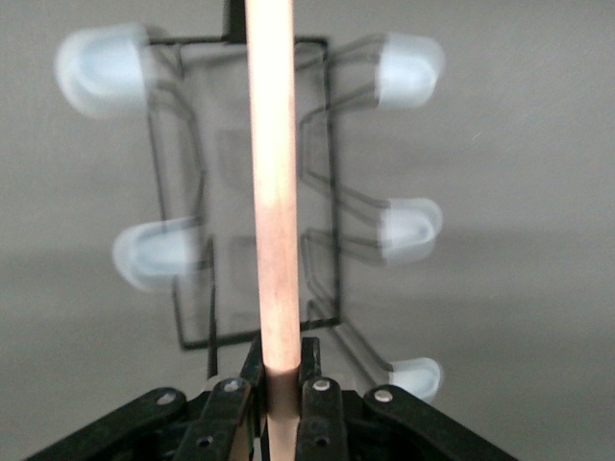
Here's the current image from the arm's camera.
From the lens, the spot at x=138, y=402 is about 4 inches away.
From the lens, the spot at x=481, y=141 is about 12 inches away.
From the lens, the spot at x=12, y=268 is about 12 inches away.
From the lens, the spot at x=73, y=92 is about 11 inches away.
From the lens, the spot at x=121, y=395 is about 13 inches away.
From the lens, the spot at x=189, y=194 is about 12 inches away.
